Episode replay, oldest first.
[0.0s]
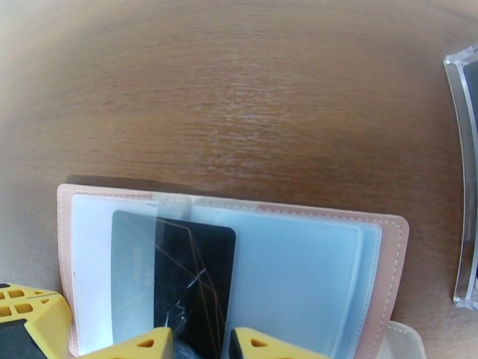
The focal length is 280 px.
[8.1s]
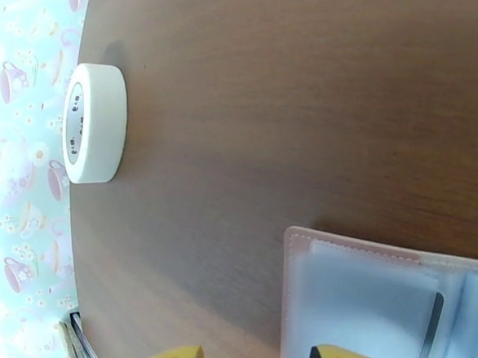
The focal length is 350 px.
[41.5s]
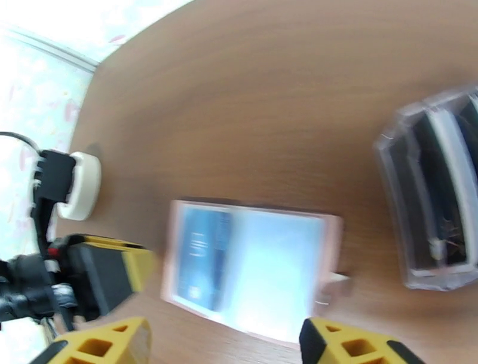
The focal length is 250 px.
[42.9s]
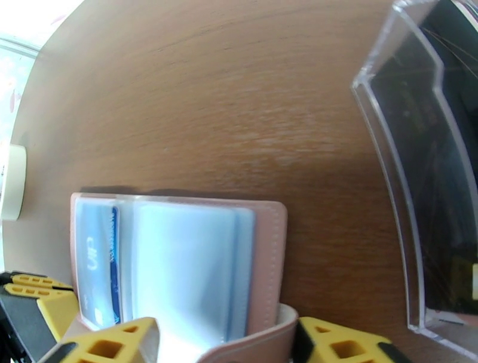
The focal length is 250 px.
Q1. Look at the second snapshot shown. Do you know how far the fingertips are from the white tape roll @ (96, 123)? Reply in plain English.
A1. Straight-line range from the fingertips to the white tape roll @ (96, 123): 23.9 cm.

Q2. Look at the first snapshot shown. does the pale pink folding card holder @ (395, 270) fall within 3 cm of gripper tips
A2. no

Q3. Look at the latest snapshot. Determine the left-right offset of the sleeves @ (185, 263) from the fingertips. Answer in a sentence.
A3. The horizontal offset in the image from the tool tip to the sleeves @ (185, 263) is 2.5 cm left.

